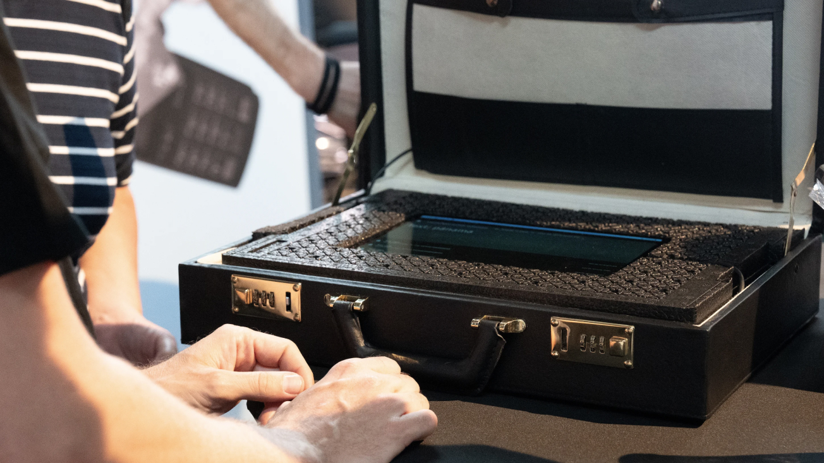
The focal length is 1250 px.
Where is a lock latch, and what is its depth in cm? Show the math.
Position in the image: (591, 342)
Edges: (550, 335), (632, 348)
Apparent size = √((632 - 550)² + (348 - 335)²) = 83 px
True size ≈ 6.4 cm
Distance from the camera = focal length · true size / apparent size = 1250 · 6.4 / 83 = 96.4 cm
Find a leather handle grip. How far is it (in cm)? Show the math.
Position in the image: (428, 365)
Edges: (341, 334), (492, 369)
Apparent size = √((492 - 341)² + (369 - 334)²) = 155 px
True size ≈ 12.5 cm
Distance from the camera = focal length · true size / apparent size = 1250 · 12.5 / 155 = 100.8 cm
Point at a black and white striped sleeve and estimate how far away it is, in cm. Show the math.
Position in the image: (126, 111)
Edges: (121, 186), (130, 12)
Apparent size = √((130 - 121)² + (186 - 12)²) = 174 px
True size ≈ 18.0 cm
Distance from the camera = focal length · true size / apparent size = 1250 · 18.0 / 174 = 129.3 cm
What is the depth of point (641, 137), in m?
1.262
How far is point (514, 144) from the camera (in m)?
1.336
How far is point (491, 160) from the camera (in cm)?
135.7
